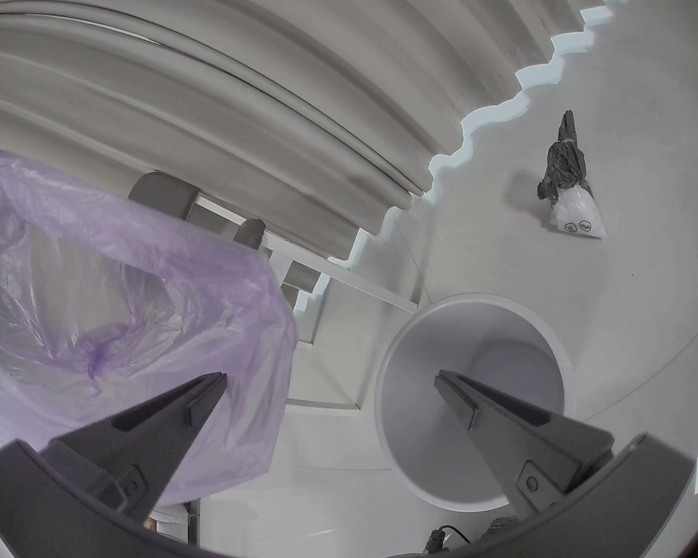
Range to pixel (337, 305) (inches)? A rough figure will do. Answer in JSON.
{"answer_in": 35}

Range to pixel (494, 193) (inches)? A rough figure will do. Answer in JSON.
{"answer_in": 19}

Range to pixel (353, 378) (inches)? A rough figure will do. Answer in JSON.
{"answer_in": 26}

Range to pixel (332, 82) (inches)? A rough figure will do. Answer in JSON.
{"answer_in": 17}

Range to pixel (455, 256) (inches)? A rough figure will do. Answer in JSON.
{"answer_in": 21}

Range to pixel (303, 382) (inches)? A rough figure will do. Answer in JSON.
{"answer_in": 34}

